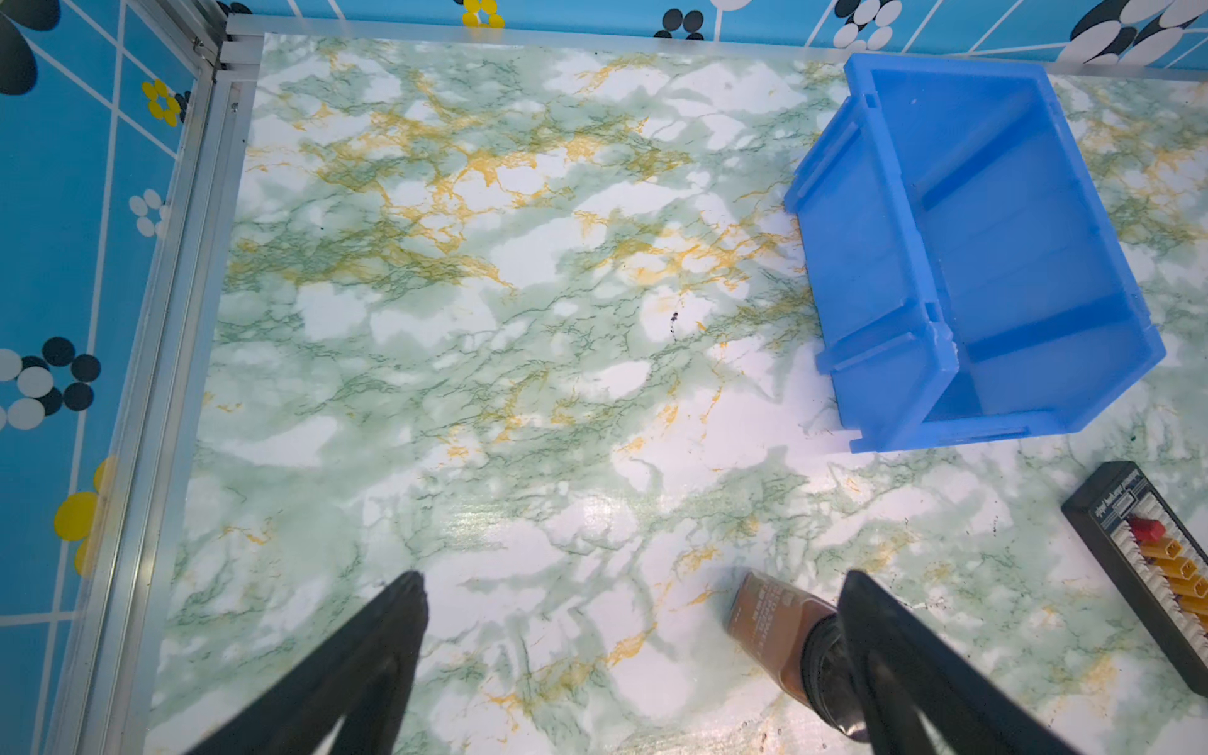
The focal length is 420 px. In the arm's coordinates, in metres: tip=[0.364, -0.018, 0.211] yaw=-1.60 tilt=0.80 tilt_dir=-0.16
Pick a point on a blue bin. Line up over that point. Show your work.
Blue bin: at (988, 328)
Going straight down, the gripper lands at: (582, 538)
Offset right in the picture ~ 0.324 m
Offset up in the picture ~ 0.146 m
Picture right, in the arm's axes = (cos(yaw), sin(yaw)) = (cos(-1.60), sin(-1.60)) = (-0.029, -1.000)
Picture up, in the arm's axes = (-sin(yaw), cos(yaw)) = (1.000, -0.029)
Move = offset right * picture right + offset up * picture up = 0.324 * (-0.029, -1.000) + 0.146 * (1.000, -0.029) = (0.137, -0.328) m
Goal = tip + move = (0.364, -0.018) + (0.137, -0.328) = (0.501, -0.346) m
Length of the move = sqrt(0.137**2 + (-0.328)**2) = 0.355 m
Lined up already (within 0.02 m)? 0.355 >= 0.02, so no
